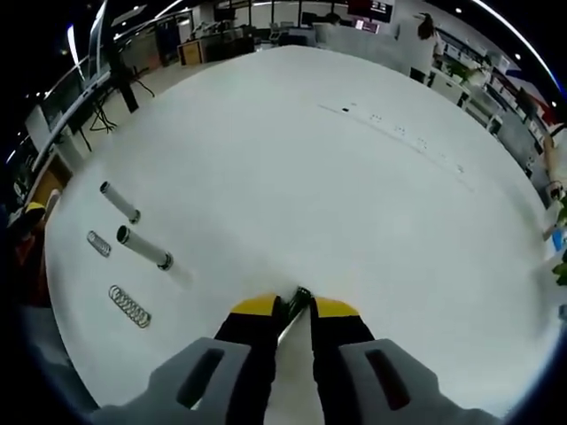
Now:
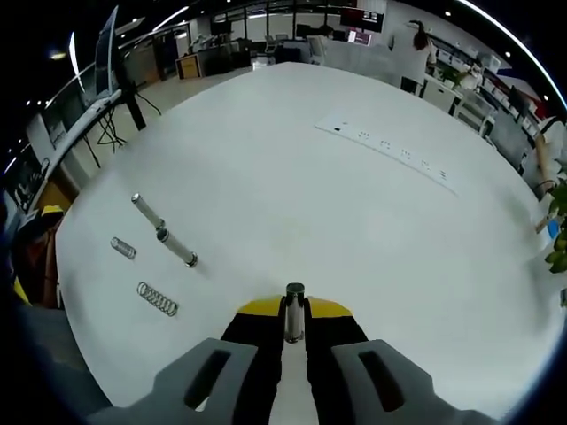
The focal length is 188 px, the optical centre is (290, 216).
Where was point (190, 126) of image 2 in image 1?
[181, 106]
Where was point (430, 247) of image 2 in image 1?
[449, 253]
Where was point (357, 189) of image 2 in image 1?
[369, 179]
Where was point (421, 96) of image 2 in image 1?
[430, 86]
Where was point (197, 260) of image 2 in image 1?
[171, 262]
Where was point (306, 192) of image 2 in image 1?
[308, 180]
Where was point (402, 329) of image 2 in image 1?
[414, 352]
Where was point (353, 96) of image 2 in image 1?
[361, 80]
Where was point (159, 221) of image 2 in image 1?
[133, 213]
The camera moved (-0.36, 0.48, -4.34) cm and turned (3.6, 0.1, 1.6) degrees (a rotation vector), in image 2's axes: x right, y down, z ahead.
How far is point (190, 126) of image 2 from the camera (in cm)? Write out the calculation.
In image 1: (181, 106)
Lens distortion: too large to triangulate
Depth ≈ 33.2 cm
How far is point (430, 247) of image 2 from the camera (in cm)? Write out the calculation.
In image 1: (449, 253)
Lens distortion: too large to triangulate
Depth ≈ 18.2 cm
